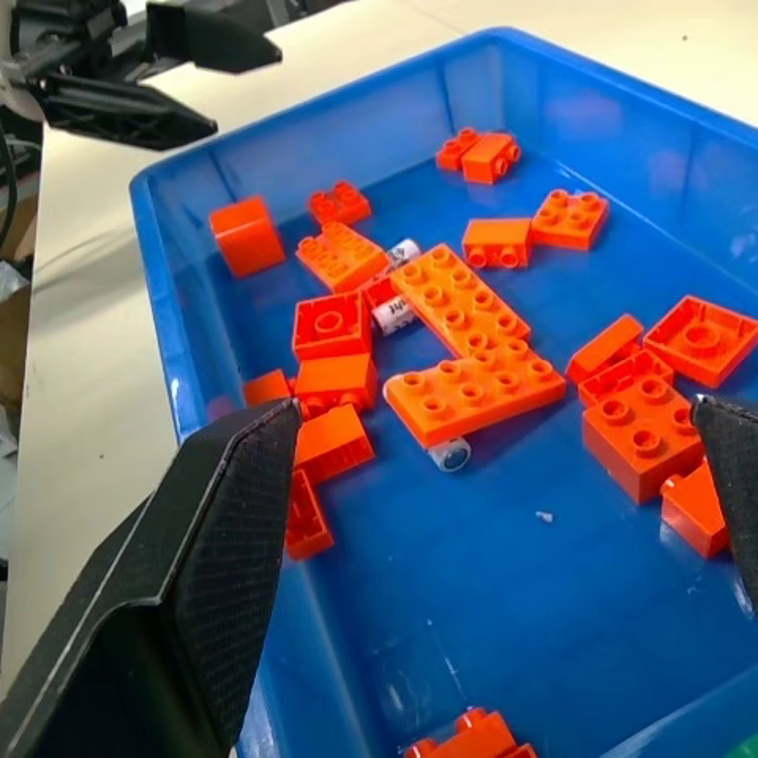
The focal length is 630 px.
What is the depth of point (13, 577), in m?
0.25
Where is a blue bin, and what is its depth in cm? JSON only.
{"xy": [585, 624], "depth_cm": 17.3}
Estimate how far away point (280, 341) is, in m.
0.29
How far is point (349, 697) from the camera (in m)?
0.17
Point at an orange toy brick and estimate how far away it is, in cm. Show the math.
Location: (700, 338)
Edges: (672, 310), (739, 363)
Apparent size = √((739 − 672)² + (363 − 310)²) = 85 px
True size ≈ 2.9 cm
Distance from the camera = focal length × true size ÷ apparent size = 630 × 2.9 ÷ 85 = 21.5 cm
